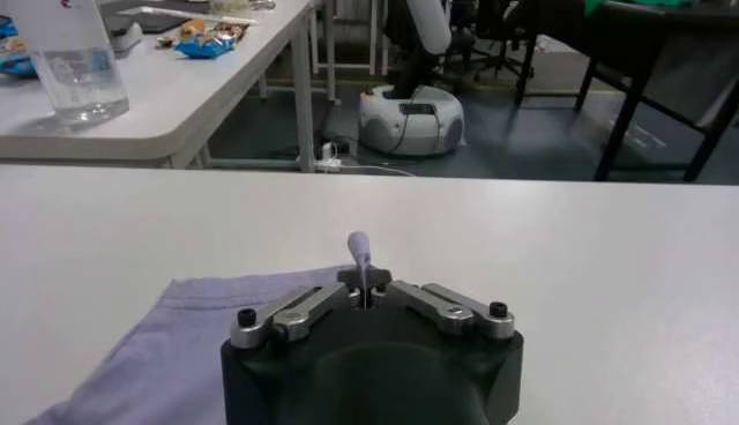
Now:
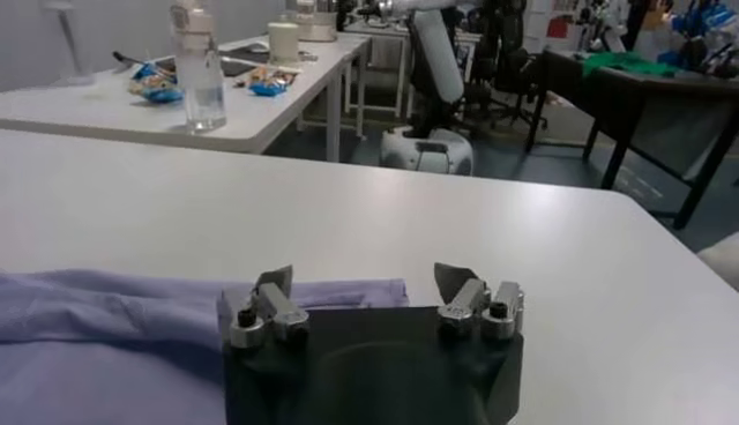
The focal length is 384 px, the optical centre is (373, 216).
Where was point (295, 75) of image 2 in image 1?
[246, 27]
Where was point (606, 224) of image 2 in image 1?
out of view
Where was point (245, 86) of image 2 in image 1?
[172, 45]
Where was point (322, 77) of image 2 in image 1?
[284, 30]
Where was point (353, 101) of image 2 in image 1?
[322, 59]
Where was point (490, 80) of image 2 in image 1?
[470, 26]
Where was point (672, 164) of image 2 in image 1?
[683, 111]
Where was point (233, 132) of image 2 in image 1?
[140, 123]
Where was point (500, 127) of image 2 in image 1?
[484, 79]
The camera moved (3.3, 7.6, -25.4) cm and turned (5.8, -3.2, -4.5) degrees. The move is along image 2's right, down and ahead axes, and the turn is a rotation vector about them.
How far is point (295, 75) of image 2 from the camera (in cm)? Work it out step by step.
Same point in image 1: (246, 27)
Lens distortion: small
With the camera's turn undone = (246, 27) rotated by (-5.8, 3.2, 4.5) degrees = (287, 68)
Shift in x = 287 - 295 = -8 px, too small to triangulate
Depth by eye ~ 114.8 cm
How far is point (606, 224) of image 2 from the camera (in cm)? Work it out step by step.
Same point in image 1: out of view, so can't triangulate
Depth by eye ~ 47.3 cm
